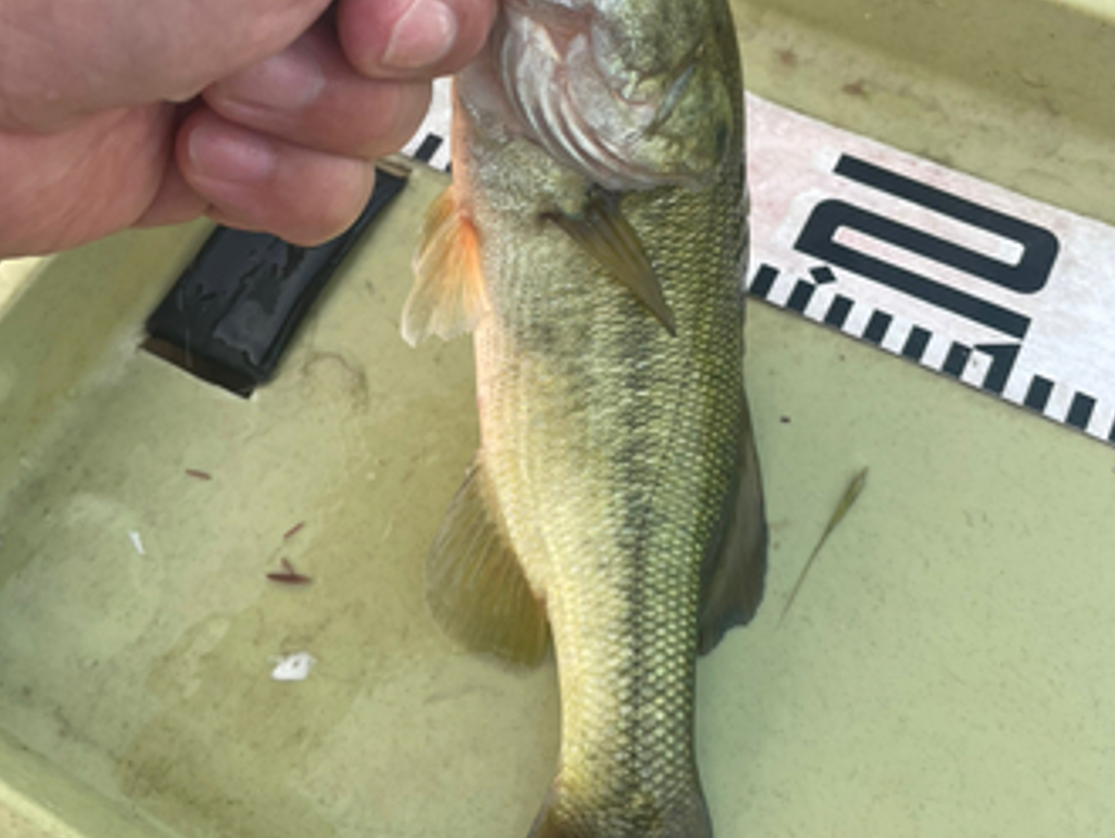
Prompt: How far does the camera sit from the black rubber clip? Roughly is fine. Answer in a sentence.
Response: The black rubber clip appears at a camera distance of 28 centimetres.

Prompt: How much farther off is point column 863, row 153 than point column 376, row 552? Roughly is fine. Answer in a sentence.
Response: The distance from the camera to point column 863, row 153 exceeds that to point column 376, row 552 by 6 centimetres.

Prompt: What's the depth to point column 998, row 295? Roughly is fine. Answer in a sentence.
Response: In this image, the depth of point column 998, row 295 is roughly 29 centimetres.

